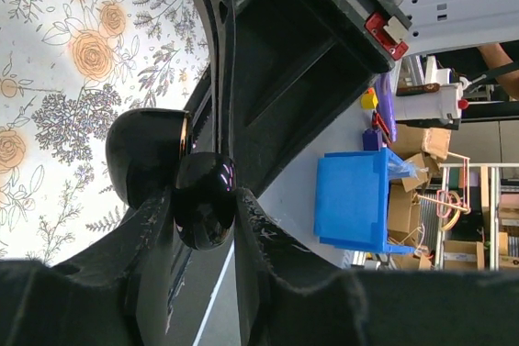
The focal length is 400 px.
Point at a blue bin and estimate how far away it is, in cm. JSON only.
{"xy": [356, 174], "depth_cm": 60.9}
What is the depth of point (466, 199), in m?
3.729
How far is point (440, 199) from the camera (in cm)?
378.5
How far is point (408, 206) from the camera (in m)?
3.469
